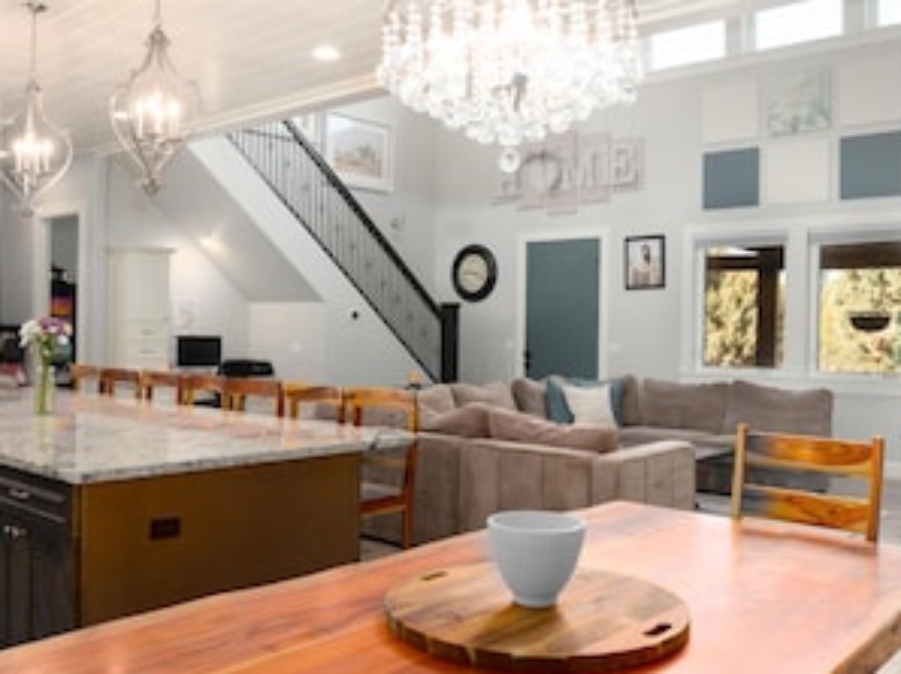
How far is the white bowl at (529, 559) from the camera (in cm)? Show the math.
Edges: (486, 535), (585, 535)
True span ≈ 16.9 cm
Span in pixels = 585 - 486 = 99 px
Focal length ≈ 890 px
Distance = focal length · true span / span in pixels = 890 · 16.9 / 99 = 151.9 cm
